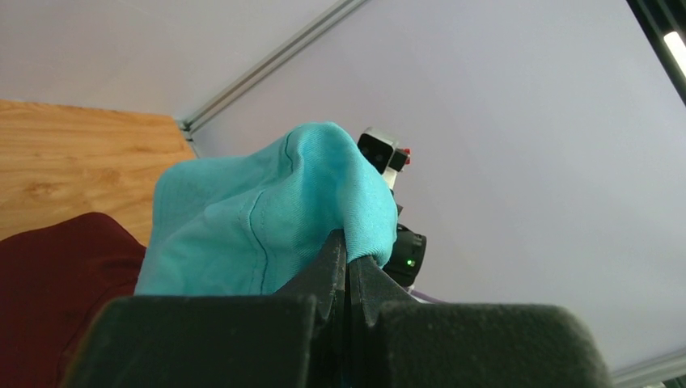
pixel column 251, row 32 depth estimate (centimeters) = 70
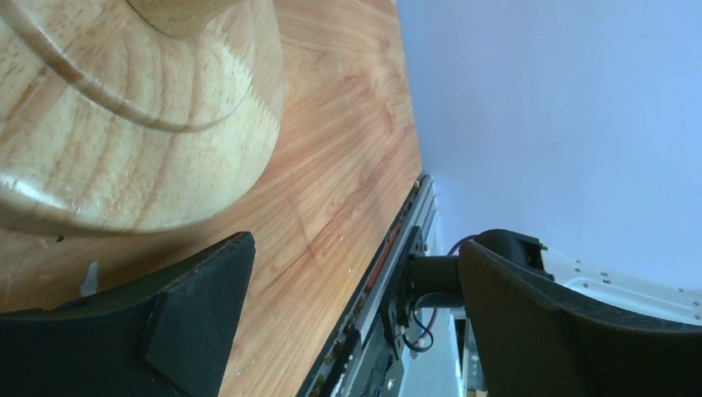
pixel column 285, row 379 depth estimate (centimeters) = 20
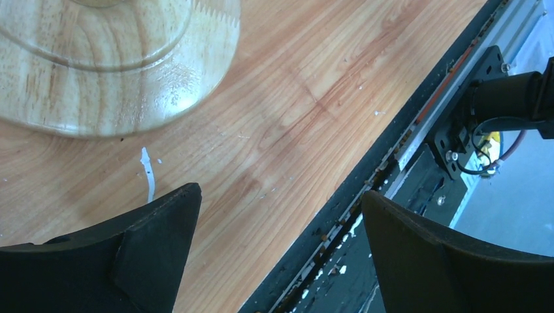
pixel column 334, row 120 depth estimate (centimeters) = 24
